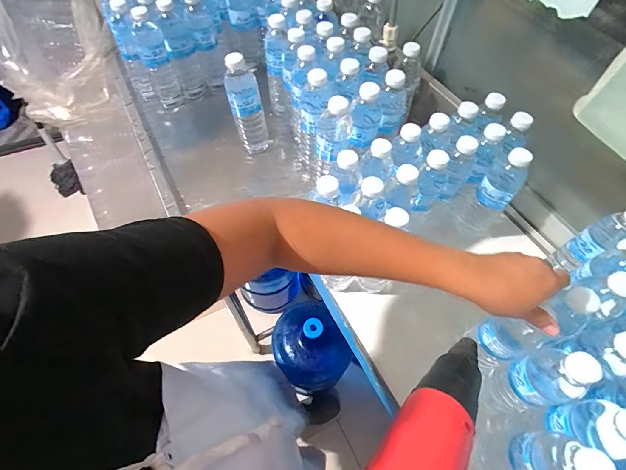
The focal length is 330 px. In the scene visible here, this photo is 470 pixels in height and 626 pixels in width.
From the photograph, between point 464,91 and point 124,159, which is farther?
point 124,159

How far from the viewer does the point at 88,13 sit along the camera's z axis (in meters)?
0.90

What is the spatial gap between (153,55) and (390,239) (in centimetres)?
70.9

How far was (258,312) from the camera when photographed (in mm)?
1431

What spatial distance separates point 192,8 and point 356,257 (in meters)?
0.74

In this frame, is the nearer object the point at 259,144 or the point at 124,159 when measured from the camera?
the point at 259,144

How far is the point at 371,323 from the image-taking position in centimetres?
59.6

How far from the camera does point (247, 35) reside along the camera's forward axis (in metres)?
0.85

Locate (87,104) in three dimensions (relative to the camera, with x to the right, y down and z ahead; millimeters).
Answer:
(-624, -360, 924)

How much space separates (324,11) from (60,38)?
115.0 centimetres

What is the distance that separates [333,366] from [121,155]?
940mm

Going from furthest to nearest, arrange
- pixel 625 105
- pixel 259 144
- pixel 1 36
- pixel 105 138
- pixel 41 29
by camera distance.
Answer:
pixel 41 29, pixel 1 36, pixel 105 138, pixel 259 144, pixel 625 105

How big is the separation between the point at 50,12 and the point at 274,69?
3.790 feet

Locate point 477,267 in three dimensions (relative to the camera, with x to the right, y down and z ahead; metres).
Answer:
(0.159, 0.032, 0.324)

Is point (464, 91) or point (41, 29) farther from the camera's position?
point (41, 29)

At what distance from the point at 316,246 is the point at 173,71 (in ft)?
2.28

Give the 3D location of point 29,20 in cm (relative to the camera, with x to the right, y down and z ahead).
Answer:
(-105.0, -79.4, 123.4)

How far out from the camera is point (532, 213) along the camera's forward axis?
0.66 metres

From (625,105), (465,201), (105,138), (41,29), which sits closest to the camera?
(625,105)

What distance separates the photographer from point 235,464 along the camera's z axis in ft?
0.80

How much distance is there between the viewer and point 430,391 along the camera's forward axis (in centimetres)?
33.6

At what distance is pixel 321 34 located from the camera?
0.65m

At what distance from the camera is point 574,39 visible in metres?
0.72
